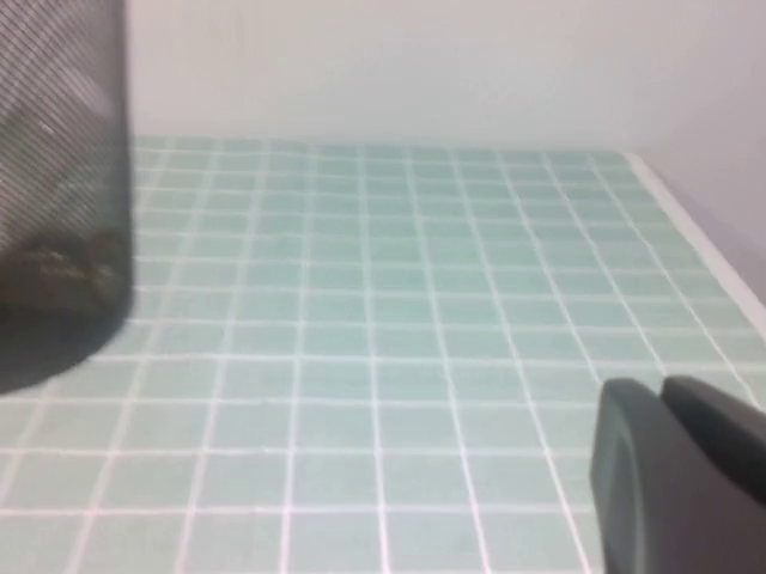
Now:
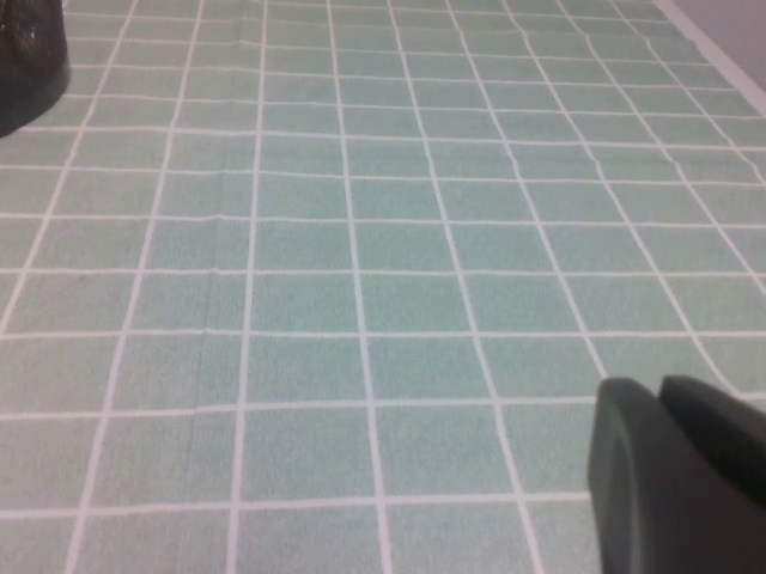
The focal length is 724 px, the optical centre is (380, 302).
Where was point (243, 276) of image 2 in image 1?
[284, 518]
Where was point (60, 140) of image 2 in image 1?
[125, 370]
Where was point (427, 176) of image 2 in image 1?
[450, 402]
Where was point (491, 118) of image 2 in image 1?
[507, 337]
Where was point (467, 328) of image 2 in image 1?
out of view
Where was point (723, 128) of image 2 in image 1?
[722, 346]
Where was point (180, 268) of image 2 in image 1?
[228, 510]
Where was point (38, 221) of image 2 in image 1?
[106, 460]
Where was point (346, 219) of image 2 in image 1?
[376, 452]
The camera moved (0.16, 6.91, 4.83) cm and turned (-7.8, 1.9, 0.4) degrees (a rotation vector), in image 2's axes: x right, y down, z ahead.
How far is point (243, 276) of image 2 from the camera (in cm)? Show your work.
Same point in image 1: (284, 518)
Lens distortion: small
Corrected for the turn = (284, 518) rotated by (7.8, -1.9, -0.4) degrees = (264, 416)
Parallax in y = 416 - 276 = 140 px
Pixels from centre = 416 - 302 = 114 px
Depth = (focal length * move down - pixels from centre * move ahead) / parallax = (724 * 6.91 - 114 * 4.83) / 140 = (5002.84 - 550.62) / 140 = 4452.22 / 140 = 31.8 cm
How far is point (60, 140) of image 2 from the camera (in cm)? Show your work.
Same point in image 1: (125, 370)
Lens distortion: small
Corrected for the turn = (125, 370) rotated by (7.8, -1.9, -0.4) degrees = (99, 273)
Parallax in y = 273 - 140 = 133 px
Pixels from centre = 273 - 302 = -29 px
Depth = (focal length * move down - pixels from centre * move ahead) / parallax = (724 * 6.91 - (-29) * 4.83) / 133 = (5002.84 - (-140.07)) / 133 = 5142.91 / 133 = 38.7 cm
